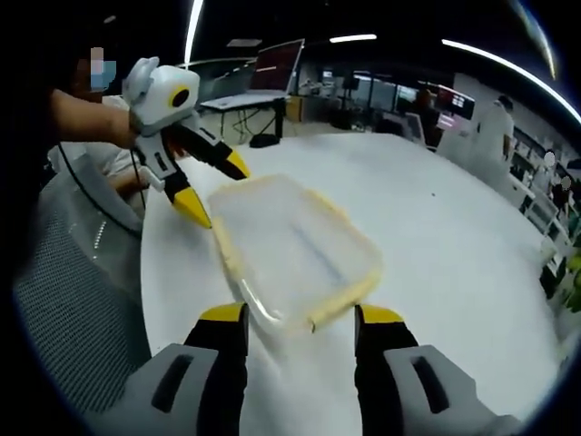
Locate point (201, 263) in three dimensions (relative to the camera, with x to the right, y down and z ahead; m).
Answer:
(-0.118, 0.052, 0.208)

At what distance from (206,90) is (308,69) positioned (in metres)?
2.77

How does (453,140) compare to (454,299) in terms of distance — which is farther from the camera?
(453,140)

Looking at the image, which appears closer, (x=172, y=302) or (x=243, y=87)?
(x=172, y=302)

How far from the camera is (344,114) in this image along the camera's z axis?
4263 mm

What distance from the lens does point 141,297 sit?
161 mm

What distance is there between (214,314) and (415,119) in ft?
7.95

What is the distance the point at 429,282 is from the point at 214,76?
5.64 metres

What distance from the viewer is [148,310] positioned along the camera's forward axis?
0.15 m

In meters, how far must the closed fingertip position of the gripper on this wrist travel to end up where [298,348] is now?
0.06

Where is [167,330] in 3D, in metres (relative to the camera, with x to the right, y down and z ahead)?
(-0.132, 0.110, 0.137)

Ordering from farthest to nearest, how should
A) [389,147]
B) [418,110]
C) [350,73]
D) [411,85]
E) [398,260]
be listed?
1. [350,73]
2. [411,85]
3. [418,110]
4. [389,147]
5. [398,260]

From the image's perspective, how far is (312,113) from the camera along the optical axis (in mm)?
4459

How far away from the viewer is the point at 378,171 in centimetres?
45.7

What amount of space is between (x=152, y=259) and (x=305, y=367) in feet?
0.75

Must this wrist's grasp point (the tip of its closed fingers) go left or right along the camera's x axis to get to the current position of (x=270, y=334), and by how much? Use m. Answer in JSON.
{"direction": "left", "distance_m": 0.037}

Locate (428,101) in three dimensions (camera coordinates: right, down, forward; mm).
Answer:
(1900, -1758, 1930)

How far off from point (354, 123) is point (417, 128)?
286.8 centimetres

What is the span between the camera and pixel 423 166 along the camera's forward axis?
1.821 feet

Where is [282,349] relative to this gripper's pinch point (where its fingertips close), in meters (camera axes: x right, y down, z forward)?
(-0.025, 0.058, 0.015)

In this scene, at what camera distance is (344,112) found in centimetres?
422.7

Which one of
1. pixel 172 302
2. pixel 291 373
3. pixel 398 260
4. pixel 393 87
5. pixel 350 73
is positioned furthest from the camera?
pixel 350 73

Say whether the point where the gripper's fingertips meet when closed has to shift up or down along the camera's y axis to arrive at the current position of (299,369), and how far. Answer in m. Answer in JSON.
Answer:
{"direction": "down", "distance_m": 0.070}

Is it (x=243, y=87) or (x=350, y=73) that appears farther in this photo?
(x=243, y=87)

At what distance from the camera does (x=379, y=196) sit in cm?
35.2

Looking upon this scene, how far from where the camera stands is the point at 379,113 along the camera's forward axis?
3.70 metres

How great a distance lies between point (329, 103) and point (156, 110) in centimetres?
522.3
